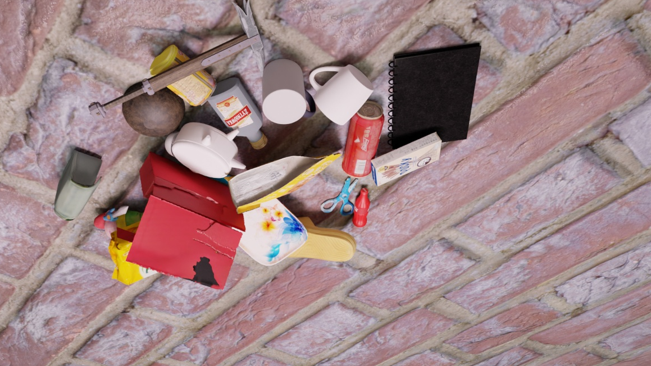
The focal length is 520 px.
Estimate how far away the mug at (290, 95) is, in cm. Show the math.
Edge pixels: (285, 58), (285, 124)
Actual span ≈ 12.2 cm
Apparent span = 124 − 58 = 66 px
Distance from the camera = focal length × actual span ÷ apparent span = 520 × 12.2 ÷ 66 = 96.1 cm
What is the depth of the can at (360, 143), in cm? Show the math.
Edge pixels: (371, 100), (353, 176)
Actual span ≈ 16.2 cm
Apparent span = √((371 − 353)² + (176 − 100)²) = 78 px
Distance from the camera = focal length × actual span ÷ apparent span = 520 × 16.2 ÷ 78 = 108.0 cm
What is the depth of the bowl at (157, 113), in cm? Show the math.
Edge pixels: (121, 109), (185, 109)
Actual span ≈ 12.3 cm
Apparent span = 185 − 121 = 64 px
Distance from the camera = focal length × actual span ÷ apparent span = 520 × 12.3 ÷ 64 = 99.9 cm
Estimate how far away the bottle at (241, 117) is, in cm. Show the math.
Edge pixels: (218, 81), (260, 149)
Actual span ≈ 15.7 cm
Apparent span = √((260 − 218)² + (149 − 81)²) = 80 px
Distance from the camera = focal length × actual span ÷ apparent span = 520 × 15.7 ÷ 80 = 102.0 cm
